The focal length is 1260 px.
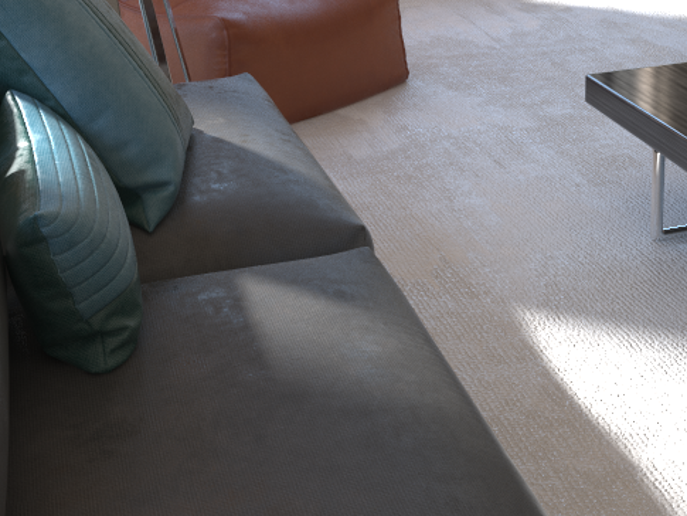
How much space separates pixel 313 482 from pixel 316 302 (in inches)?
16.9

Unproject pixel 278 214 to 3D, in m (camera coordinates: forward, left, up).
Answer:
(2.12, 0.11, 0.07)

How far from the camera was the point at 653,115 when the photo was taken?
2.64m

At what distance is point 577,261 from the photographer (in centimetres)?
270

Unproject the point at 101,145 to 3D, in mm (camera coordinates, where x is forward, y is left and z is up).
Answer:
(2061, 384, 182)

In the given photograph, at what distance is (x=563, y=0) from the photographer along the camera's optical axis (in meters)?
4.87

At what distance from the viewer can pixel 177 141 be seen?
2162 mm

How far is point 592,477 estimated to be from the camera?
2005mm

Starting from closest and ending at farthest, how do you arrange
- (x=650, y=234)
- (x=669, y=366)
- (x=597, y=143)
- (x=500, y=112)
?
1. (x=669, y=366)
2. (x=650, y=234)
3. (x=597, y=143)
4. (x=500, y=112)

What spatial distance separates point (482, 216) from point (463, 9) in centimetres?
207

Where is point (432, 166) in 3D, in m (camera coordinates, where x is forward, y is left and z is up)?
(3.30, -0.23, 0.24)

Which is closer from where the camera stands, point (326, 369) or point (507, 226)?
point (326, 369)

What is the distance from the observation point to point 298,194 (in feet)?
7.17

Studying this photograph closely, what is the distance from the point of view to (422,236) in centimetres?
289

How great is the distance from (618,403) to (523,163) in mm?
1203

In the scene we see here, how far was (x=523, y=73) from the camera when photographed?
159 inches

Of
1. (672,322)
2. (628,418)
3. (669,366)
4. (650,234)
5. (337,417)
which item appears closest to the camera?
(337,417)

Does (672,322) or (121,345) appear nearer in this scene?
(121,345)

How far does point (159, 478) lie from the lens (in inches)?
56.8

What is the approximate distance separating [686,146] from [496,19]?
7.44 ft

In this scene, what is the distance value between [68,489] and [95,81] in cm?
81

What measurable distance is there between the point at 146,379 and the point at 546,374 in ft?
2.94
